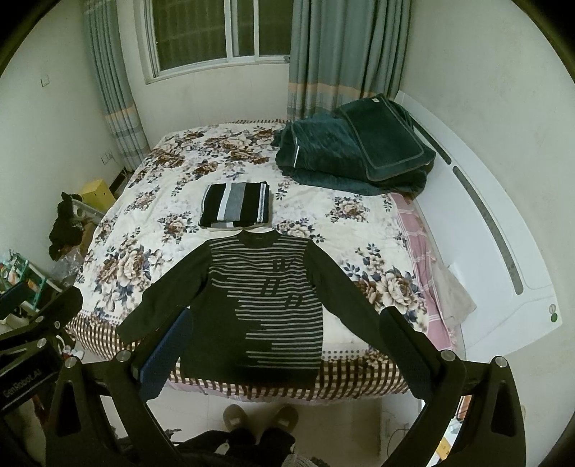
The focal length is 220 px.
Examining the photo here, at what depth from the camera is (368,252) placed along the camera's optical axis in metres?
0.773

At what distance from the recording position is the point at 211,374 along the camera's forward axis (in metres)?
0.522

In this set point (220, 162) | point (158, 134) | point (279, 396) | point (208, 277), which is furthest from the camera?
point (158, 134)

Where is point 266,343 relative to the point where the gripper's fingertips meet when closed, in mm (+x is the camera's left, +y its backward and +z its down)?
(59, -459, 273)

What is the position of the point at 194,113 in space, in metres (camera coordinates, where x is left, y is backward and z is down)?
(0.727, -1.440, -0.977)

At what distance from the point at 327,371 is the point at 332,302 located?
21.9 centimetres

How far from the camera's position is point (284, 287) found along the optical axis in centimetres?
69.4

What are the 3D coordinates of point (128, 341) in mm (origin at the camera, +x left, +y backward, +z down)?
(518, -527, 343)

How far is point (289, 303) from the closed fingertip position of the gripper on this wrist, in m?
0.561

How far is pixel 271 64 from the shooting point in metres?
1.172

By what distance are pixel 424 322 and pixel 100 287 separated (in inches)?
48.74

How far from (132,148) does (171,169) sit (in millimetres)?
962

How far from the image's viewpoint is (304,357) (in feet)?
1.857

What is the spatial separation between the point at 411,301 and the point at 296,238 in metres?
0.473

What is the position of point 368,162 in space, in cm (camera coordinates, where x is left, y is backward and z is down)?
(-34.6, -85.2, -31.4)

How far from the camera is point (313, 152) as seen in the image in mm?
880

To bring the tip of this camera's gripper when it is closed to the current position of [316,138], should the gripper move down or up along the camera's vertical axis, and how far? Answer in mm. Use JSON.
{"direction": "up", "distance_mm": 471}

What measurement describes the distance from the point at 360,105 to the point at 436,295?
974 millimetres

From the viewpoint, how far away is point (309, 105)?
4.382 ft

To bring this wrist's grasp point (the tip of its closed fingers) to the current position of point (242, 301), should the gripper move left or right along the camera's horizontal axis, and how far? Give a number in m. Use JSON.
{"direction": "left", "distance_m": 0.139}

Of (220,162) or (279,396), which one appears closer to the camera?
(279,396)

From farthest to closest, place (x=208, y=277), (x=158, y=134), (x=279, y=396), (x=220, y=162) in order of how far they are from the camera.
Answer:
(x=158, y=134)
(x=220, y=162)
(x=208, y=277)
(x=279, y=396)

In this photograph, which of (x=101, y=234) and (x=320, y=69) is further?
(x=320, y=69)

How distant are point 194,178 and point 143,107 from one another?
114.9 cm

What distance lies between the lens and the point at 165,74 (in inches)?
45.96

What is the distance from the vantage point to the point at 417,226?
2.758 ft

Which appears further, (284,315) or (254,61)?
(254,61)
